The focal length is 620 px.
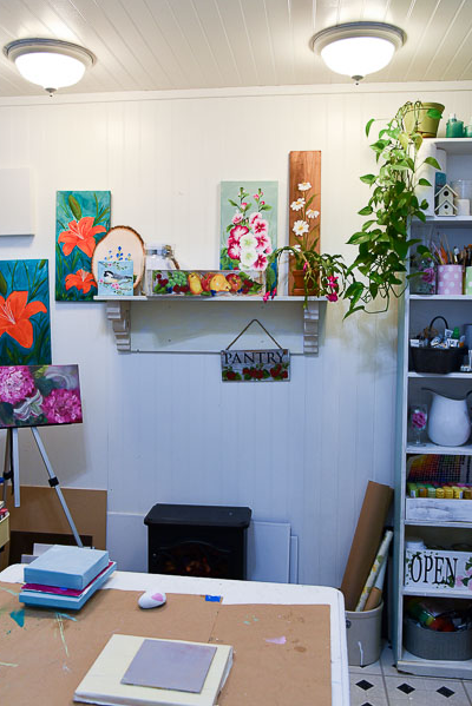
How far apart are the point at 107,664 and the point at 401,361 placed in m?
1.90

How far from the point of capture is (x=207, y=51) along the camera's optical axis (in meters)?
2.56

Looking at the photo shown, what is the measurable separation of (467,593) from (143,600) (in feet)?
5.58

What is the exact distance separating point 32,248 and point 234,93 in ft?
4.23

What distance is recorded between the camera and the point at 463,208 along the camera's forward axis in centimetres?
276

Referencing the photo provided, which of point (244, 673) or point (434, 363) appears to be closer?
point (244, 673)

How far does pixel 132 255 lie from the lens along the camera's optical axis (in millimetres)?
3012

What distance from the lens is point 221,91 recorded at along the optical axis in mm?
3004

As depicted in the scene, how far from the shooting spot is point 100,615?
1.64 metres

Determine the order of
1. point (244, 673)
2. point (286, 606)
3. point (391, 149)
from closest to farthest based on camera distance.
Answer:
point (244, 673) → point (286, 606) → point (391, 149)

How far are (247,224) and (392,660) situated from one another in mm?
2130

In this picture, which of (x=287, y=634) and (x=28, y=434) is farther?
(x=28, y=434)

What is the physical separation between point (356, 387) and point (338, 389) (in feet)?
0.30

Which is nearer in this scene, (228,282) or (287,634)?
(287,634)

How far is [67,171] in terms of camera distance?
3.13 m

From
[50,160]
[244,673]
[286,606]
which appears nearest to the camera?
[244,673]

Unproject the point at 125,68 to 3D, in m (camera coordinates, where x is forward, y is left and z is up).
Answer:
(2.76, 0.50, 1.28)

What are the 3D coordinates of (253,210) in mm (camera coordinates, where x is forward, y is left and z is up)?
(3002, -83, 697)

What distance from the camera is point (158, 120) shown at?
3.06m

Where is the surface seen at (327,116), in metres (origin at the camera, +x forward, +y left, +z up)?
(2.95, -0.44, 1.14)

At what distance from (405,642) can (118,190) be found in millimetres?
2557

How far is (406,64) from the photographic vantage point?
267cm

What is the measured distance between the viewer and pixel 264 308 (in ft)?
9.99
